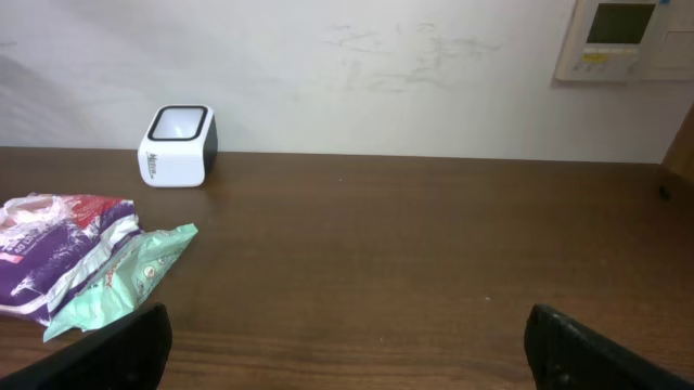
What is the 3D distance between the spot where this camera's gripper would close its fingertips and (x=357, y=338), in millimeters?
216

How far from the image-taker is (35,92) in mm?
586

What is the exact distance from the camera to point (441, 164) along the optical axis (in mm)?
610

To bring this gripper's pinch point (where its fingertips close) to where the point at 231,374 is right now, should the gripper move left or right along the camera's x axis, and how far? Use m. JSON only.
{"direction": "left", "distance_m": 0.084}

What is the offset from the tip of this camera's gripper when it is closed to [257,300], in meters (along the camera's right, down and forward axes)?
(-0.080, 0.064, 0.231)

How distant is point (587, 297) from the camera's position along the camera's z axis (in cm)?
34.1

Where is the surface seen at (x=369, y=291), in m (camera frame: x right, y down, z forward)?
(0.024, 0.095, 0.339)

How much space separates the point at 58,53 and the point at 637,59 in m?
0.912

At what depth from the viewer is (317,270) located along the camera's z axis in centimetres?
36.5

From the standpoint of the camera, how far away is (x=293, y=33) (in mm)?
536

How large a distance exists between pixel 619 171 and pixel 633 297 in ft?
1.169

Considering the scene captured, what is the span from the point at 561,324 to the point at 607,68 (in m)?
0.639

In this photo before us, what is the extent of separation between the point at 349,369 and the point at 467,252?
199 mm

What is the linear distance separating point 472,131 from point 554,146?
0.155 m

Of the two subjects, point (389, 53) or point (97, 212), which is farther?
point (389, 53)

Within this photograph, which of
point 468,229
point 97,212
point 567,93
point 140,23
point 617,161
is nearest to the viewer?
point 97,212

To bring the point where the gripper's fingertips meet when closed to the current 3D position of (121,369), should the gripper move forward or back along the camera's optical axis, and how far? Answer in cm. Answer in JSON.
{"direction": "back", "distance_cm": 1.9}

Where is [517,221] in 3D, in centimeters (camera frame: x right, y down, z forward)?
(22.6, 3.6, 45.6)

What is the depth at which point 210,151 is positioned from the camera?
55.7 cm

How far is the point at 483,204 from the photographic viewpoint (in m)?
0.493

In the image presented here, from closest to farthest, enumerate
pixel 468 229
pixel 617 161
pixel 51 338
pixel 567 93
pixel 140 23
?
1. pixel 51 338
2. pixel 468 229
3. pixel 140 23
4. pixel 567 93
5. pixel 617 161

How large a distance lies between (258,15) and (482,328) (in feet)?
1.666

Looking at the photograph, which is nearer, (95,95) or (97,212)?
(97,212)

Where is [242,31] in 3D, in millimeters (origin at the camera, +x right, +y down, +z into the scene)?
(-155, -248, 536)

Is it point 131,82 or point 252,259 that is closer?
point 252,259

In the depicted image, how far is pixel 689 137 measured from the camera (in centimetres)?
59.4

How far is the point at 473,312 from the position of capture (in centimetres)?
32.1
